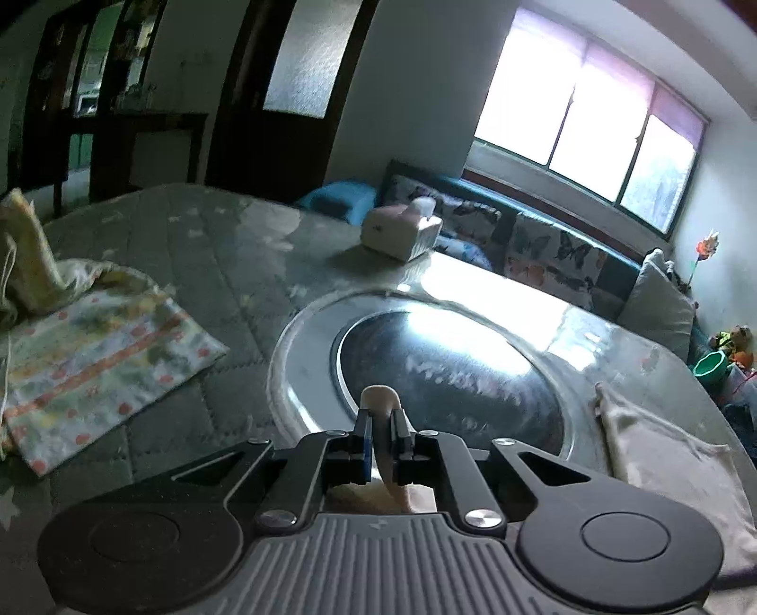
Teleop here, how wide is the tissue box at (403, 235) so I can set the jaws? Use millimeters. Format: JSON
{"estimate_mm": 67}
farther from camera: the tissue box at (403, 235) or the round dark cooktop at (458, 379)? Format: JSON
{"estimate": "tissue box"}
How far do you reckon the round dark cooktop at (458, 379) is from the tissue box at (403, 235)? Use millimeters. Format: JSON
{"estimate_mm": 256}
